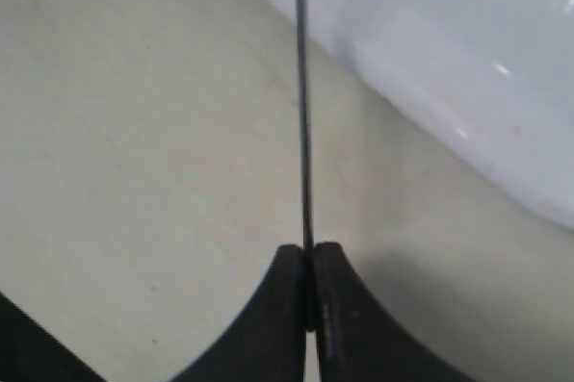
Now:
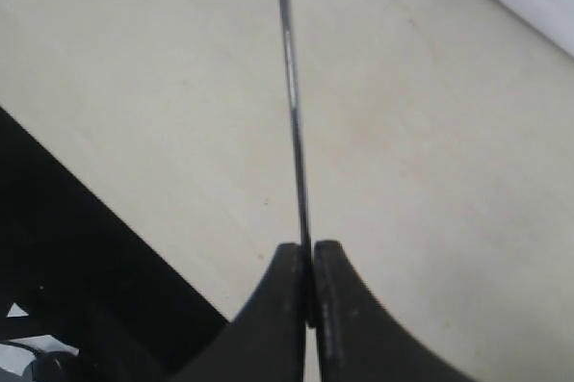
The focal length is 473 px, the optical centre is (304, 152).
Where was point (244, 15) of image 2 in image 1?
[108, 87]
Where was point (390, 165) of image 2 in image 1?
hidden
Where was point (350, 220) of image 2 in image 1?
hidden
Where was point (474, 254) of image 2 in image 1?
hidden
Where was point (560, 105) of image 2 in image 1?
[469, 214]
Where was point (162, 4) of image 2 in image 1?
[13, 67]
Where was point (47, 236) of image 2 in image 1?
out of view
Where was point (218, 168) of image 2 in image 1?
[98, 252]
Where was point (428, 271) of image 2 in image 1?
hidden
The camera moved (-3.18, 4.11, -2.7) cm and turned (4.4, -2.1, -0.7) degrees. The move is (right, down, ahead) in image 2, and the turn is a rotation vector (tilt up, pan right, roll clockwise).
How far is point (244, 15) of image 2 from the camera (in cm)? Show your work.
Match in image 1: (108, 87)
Lens distortion: small
With the camera's turn undone = (108, 87) rotated by (-4.4, 2.1, 0.7) degrees = (130, 122)
Disparity in x = 130 − 244 = -114 px
Pixels from centre = 130 − 304 = -174 px
Depth = (focal length × move right − pixels from centre × move ahead) ÷ disparity = (473 × (-3.18) − (-174) × (-2.7)) ÷ (-114) = (-1504.14 − 469.8) ÷ (-114) = -1973.94 ÷ (-114) = 17.3 cm
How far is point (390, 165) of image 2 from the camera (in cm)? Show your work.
Match in image 1: hidden, so can't triangulate
Depth by eye ≈ 17.3 cm
